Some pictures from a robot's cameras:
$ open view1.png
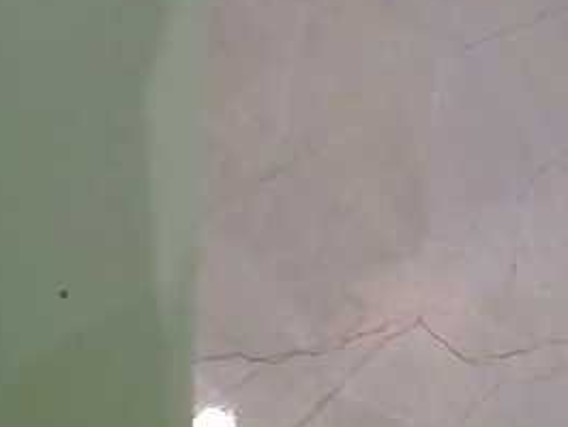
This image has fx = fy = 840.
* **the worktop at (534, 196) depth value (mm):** 161
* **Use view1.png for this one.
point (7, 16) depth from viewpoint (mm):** 103
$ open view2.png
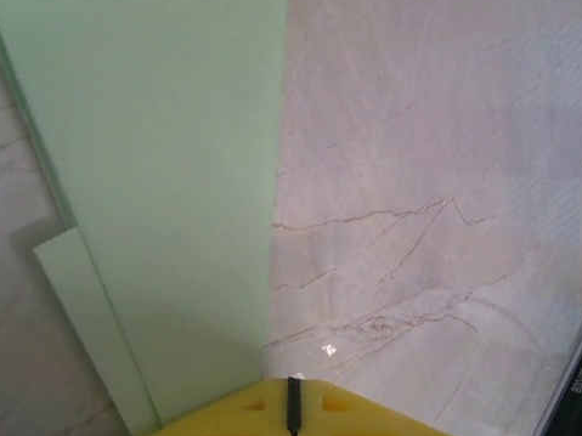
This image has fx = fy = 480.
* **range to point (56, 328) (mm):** 63
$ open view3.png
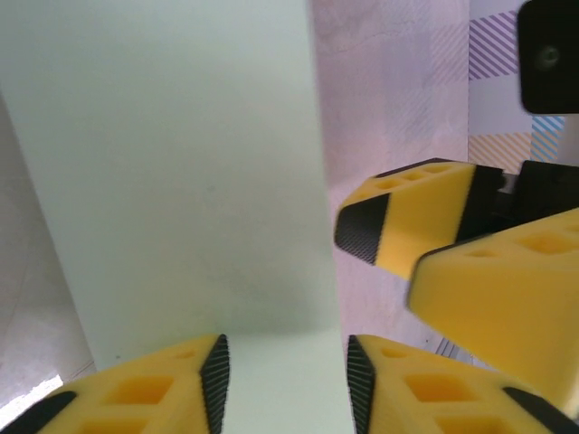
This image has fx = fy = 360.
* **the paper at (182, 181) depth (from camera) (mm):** 98
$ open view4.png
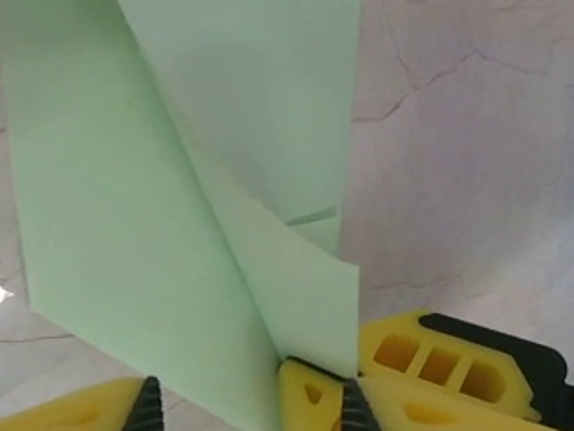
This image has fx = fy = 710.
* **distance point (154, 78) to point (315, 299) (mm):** 70
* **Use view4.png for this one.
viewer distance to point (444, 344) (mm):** 195
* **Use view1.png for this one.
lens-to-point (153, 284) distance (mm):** 117
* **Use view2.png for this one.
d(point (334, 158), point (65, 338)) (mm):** 62
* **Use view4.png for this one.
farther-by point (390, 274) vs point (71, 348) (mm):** 88
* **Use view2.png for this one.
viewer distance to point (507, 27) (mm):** 162
